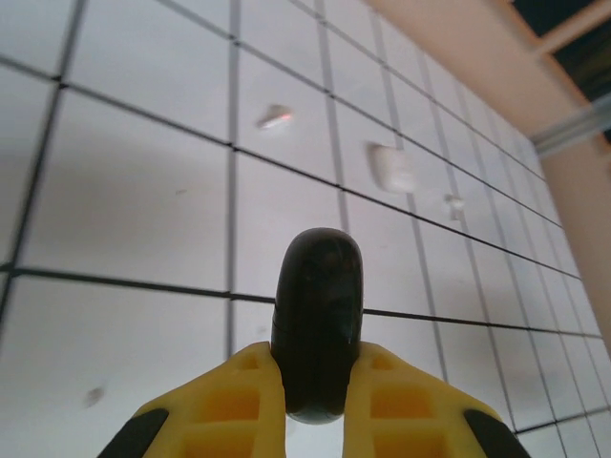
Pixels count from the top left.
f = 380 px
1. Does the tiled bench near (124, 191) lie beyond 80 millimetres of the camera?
Yes.
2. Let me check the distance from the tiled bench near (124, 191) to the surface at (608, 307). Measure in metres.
The distance is about 0.810 metres.
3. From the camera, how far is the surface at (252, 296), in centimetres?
Estimated at 22.0 centimetres.
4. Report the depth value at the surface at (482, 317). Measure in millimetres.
The camera is 386 millimetres from the surface at (482, 317).
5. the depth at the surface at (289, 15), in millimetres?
It's roughly 353 millimetres from the lens.
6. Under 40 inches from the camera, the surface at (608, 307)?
Yes.
